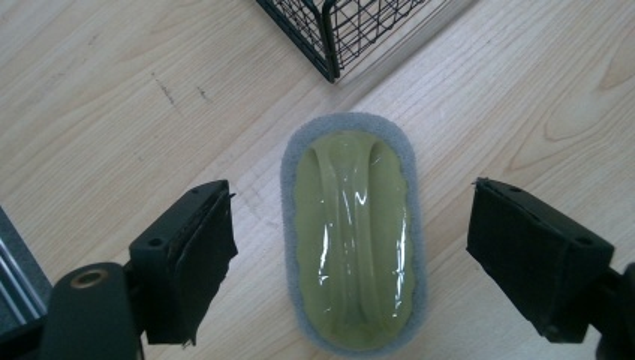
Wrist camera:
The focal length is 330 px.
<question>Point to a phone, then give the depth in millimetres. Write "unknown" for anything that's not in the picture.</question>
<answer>unknown</answer>
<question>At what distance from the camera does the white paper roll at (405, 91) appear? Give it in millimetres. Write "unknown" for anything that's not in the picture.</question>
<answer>unknown</answer>
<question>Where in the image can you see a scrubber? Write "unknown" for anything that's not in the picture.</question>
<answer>(354, 231)</answer>
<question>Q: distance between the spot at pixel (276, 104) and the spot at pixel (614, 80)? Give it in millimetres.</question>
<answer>206 mm</answer>
